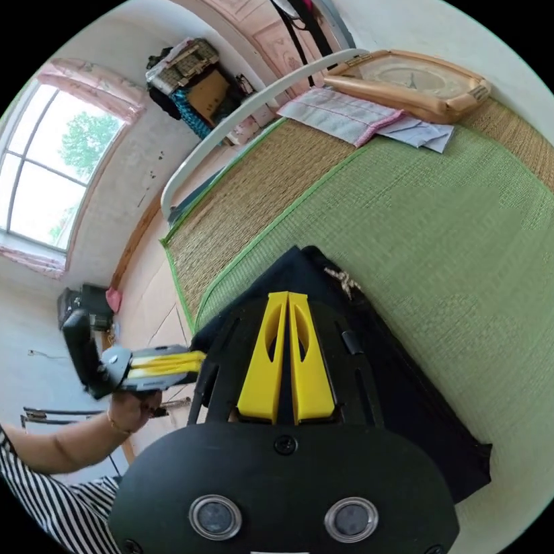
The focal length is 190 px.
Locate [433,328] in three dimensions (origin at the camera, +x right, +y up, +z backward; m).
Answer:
(0.286, -0.085, -0.261)

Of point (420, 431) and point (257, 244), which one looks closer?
point (420, 431)

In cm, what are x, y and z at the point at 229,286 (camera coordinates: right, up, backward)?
(-13.2, -2.4, -51.6)

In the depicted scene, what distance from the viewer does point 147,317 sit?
8.208 feet

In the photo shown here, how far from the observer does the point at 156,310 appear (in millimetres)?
2387

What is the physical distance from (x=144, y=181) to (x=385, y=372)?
4.41 meters

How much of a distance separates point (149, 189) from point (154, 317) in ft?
8.52

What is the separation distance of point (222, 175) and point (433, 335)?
0.86 meters

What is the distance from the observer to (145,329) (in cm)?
245.7

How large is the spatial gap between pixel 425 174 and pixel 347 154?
0.22m

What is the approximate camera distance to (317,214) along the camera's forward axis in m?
0.45

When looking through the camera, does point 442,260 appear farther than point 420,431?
Yes

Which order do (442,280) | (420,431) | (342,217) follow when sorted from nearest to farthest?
(420,431), (442,280), (342,217)

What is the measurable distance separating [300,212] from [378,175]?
0.23 meters

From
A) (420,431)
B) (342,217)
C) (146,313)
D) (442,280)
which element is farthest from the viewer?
(146,313)

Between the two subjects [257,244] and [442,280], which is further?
[257,244]

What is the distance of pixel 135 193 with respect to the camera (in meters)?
3.02

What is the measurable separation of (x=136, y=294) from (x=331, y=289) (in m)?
3.87

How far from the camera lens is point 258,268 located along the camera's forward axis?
48.4 cm

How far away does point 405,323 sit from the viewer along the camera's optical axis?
0.954 feet

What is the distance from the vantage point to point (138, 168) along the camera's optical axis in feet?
9.00

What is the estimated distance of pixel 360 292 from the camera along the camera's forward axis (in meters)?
0.31

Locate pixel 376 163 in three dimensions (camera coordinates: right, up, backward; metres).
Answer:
(0.256, 0.310, -0.415)
